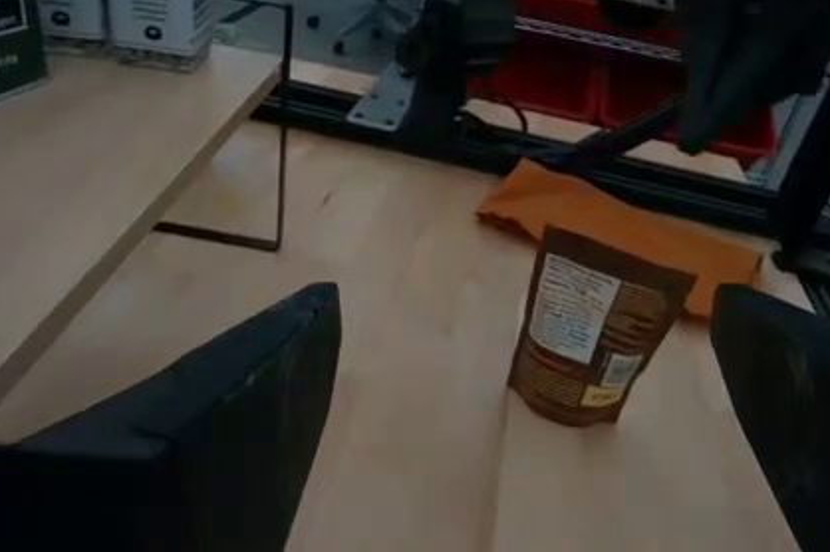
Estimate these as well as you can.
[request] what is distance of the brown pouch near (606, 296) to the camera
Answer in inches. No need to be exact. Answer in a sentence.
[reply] The camera is separated from the brown pouch near (606, 296) by 13 inches.
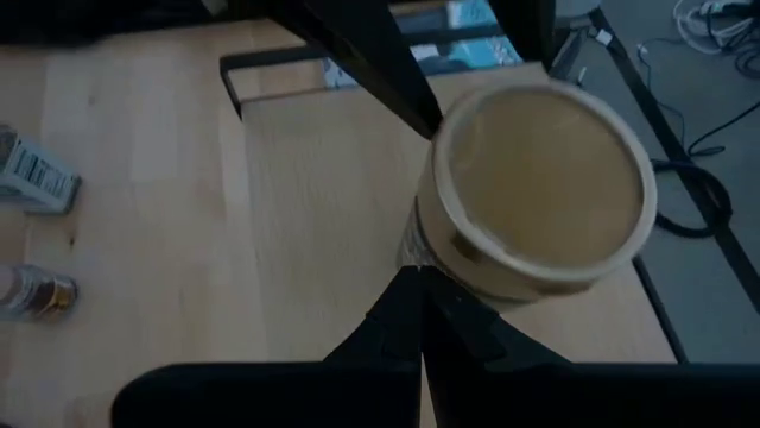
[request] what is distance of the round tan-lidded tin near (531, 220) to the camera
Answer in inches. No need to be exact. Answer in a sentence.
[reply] The camera is separated from the round tan-lidded tin near (531, 220) by 4 inches.
